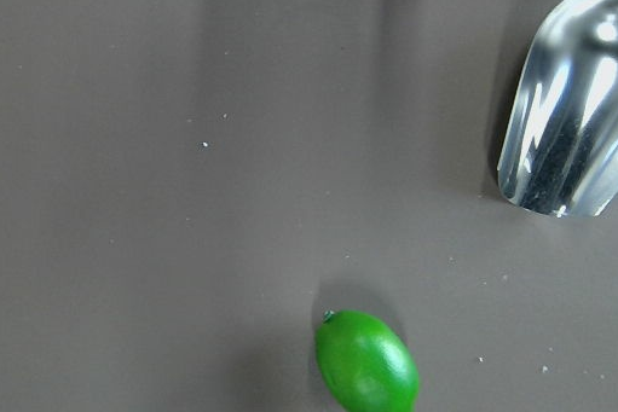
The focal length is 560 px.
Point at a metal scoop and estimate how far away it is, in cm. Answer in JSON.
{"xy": [565, 157], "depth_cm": 34.4}
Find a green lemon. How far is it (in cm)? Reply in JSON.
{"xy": [369, 371], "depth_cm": 32.0}
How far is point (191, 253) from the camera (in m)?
0.37
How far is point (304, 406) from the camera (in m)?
0.36
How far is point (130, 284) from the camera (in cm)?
37.4
